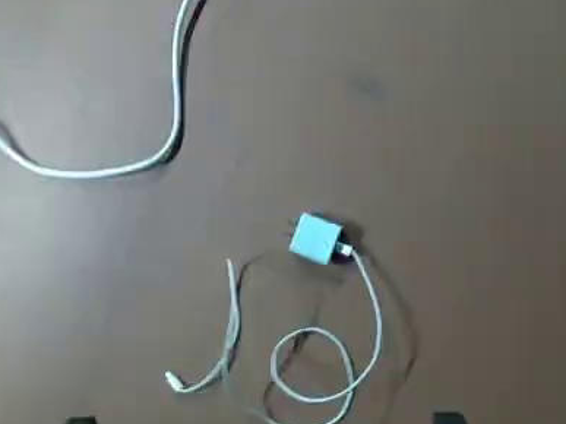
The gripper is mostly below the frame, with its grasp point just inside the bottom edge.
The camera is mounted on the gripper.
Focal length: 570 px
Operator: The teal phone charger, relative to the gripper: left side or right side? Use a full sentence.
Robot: To grasp the teal phone charger, the jaws have to slide right.
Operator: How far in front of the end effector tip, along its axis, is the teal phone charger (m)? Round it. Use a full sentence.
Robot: Only counting the approach direction, the teal phone charger is forward of the fingertip plane by 0.41 m.
